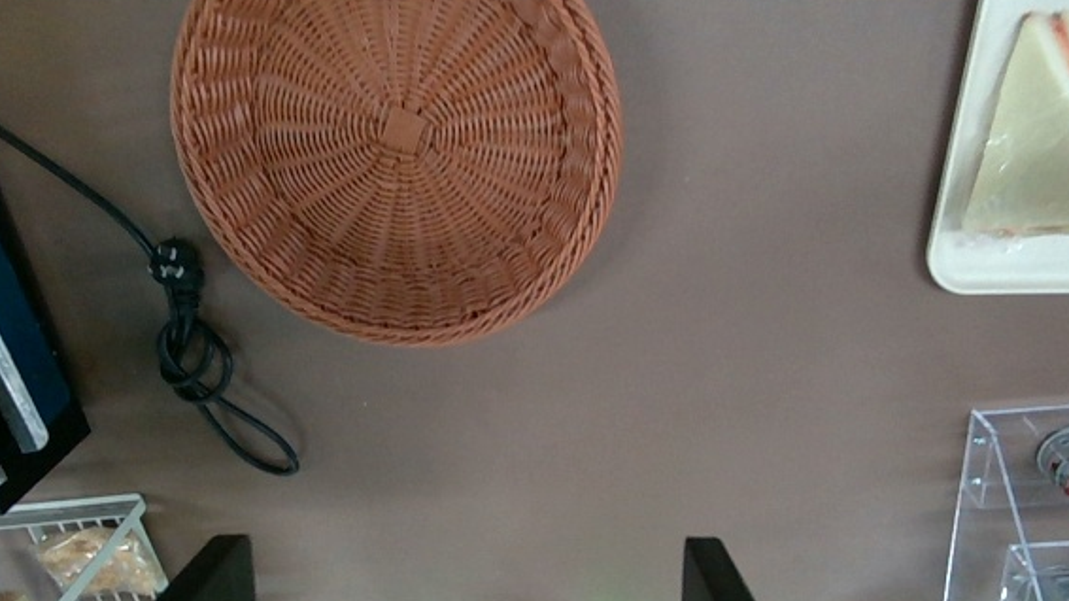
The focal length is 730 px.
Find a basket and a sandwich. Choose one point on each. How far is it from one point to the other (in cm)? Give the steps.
Basket: pixel (395, 97), depth ~ 49.3 cm
Sandwich: pixel (1054, 161), depth ~ 45.8 cm
Difference in the image plane ~ 42.3 cm
Depth difference = 49.3 - 45.8 = 3.5 cm
Distance = sqrt(difference in the image plane**2 + depth difference**2) = sqrt(42.3**2 + 3.5**2) = 42.4 cm
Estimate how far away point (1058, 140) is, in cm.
45.9
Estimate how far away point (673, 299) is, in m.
0.564
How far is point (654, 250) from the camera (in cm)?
54.7
